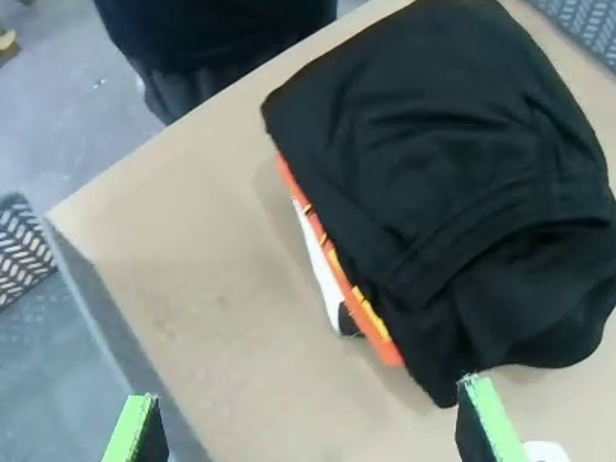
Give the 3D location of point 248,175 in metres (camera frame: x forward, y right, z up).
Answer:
(0.505, -0.056, 0.051)

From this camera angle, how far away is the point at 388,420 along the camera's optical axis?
410 mm

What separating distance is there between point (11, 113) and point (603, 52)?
181.3cm

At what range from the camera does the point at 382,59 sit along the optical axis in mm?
345

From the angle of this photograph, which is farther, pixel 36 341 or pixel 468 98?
pixel 36 341

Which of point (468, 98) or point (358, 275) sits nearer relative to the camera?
point (468, 98)

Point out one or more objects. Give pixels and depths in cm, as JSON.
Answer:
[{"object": "black bottom garment", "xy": [459, 195], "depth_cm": 31.8}]

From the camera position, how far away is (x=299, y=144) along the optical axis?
355 mm

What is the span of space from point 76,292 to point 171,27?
41.2cm

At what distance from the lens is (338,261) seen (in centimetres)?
38.7

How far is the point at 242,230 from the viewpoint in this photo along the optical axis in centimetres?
48.4

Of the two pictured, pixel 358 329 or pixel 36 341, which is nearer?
pixel 358 329

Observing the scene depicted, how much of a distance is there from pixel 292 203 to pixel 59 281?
0.23 meters

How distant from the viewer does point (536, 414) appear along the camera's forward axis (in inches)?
15.70

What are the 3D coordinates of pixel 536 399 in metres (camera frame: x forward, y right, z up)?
(0.404, 0.186, -0.137)

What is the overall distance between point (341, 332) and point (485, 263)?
13.9 centimetres

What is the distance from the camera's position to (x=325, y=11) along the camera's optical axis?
76.1 centimetres

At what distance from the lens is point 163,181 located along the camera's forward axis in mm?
510
